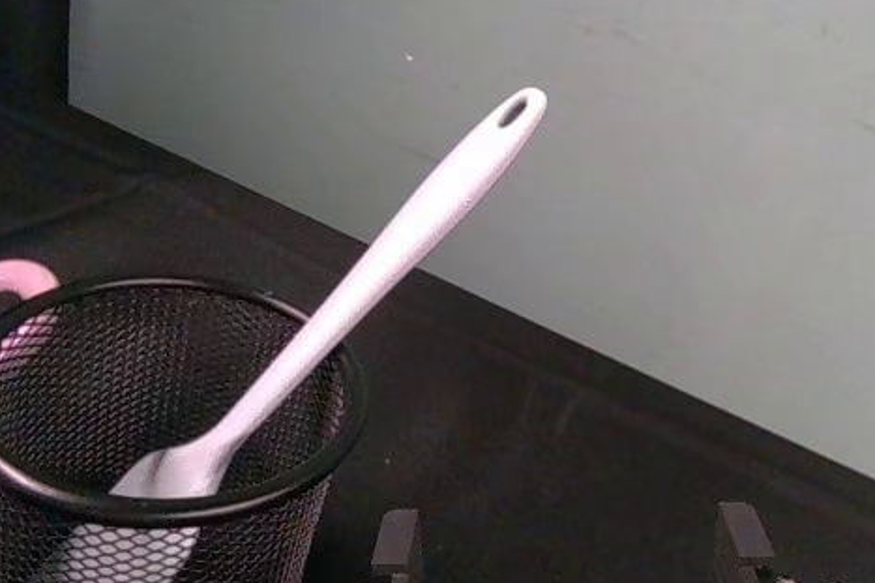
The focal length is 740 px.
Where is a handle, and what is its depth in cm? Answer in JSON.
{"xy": [467, 173], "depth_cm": 19.9}
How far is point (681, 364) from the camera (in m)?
0.774
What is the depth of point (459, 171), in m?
0.200
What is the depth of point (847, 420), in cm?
74.3
